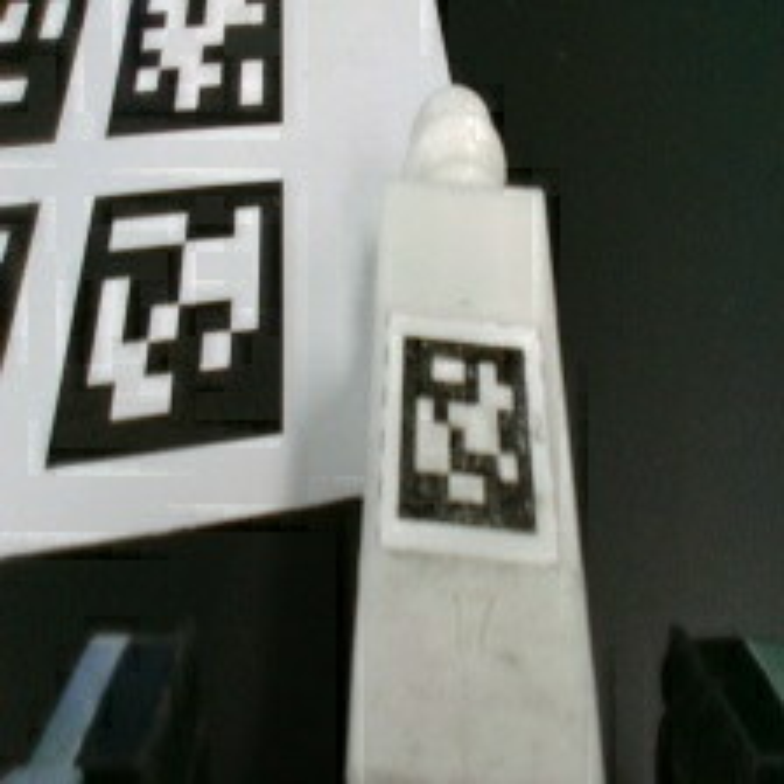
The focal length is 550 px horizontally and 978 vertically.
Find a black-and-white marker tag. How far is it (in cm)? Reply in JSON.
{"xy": [176, 323], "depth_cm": 12.9}
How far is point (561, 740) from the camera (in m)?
0.065
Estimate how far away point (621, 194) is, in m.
0.153
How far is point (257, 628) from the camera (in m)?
0.103
